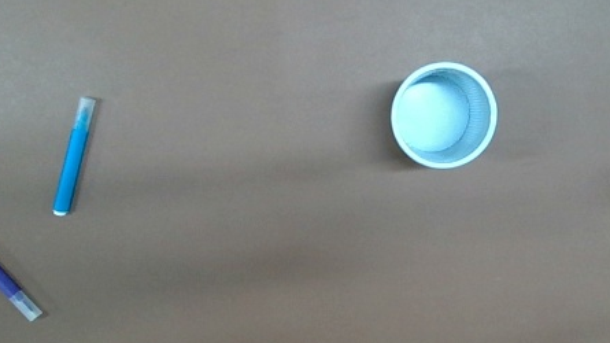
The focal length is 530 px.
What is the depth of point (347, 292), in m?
0.594
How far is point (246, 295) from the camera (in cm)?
59.9
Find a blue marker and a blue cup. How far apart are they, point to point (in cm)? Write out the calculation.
Blue marker: pixel (76, 148), depth ≈ 55.8 cm
Blue cup: pixel (444, 110), depth ≈ 54.0 cm
Offset in the image plane ≈ 38.8 cm
Depth offset = 55.8 - 54.0 = 1.8 cm
Straight-line distance = sqrt(offset in the image plane^2 + depth offset^2) = sqrt(38.8^2 + 1.8^2) = 38.8 cm
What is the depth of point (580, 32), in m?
0.527
